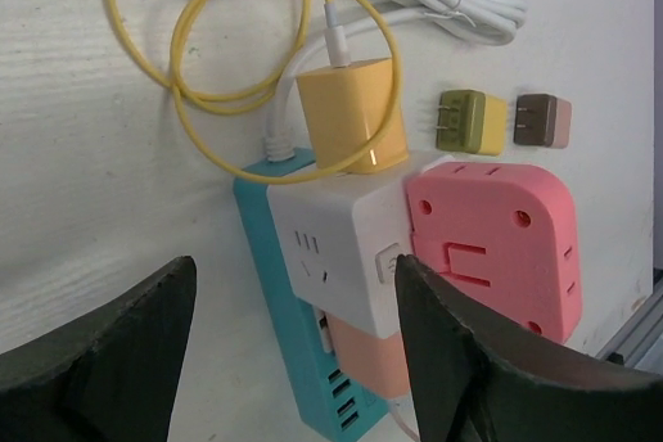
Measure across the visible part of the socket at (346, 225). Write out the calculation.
True size ≈ 6.1 cm
Opposite edges: (269, 202), (411, 246)
Size in the image = √((411 - 269)² + (246 - 202)²) = 149 px
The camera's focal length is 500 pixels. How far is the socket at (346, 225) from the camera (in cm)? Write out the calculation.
Distance = focal length · true size / size in the image = 500 · 6.1 / 149 = 20.5 cm
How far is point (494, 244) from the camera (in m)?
0.161
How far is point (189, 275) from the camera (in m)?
0.138
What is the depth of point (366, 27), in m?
0.280
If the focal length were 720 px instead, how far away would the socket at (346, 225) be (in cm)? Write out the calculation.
Distance = focal length · true size / size in the image = 720 · 6.1 / 149 = 29.5 cm
